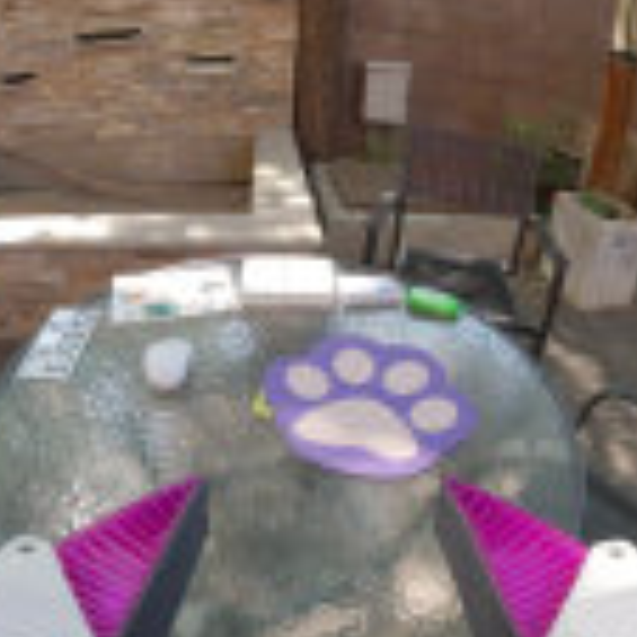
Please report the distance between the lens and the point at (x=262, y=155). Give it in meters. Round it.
About 2.54 meters
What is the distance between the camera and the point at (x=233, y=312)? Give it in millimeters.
About 774 millimeters
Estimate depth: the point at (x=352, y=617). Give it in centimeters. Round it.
About 37 centimeters
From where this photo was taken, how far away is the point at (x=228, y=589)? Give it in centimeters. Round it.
About 39 centimeters
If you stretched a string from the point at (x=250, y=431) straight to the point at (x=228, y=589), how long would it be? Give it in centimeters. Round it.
About 21 centimeters
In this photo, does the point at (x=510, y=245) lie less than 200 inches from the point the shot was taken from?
Yes
